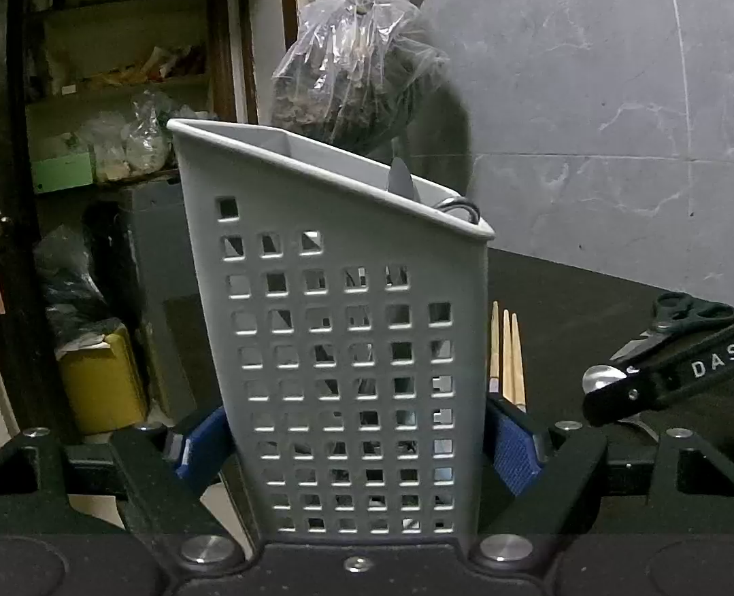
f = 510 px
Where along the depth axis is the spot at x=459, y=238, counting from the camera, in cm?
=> 10.4
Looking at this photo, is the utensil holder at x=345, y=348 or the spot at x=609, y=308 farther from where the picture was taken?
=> spot at x=609, y=308
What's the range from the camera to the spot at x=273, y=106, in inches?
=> 25.2
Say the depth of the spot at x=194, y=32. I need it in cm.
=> 184.4
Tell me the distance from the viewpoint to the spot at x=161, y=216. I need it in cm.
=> 114.9
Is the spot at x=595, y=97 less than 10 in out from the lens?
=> no
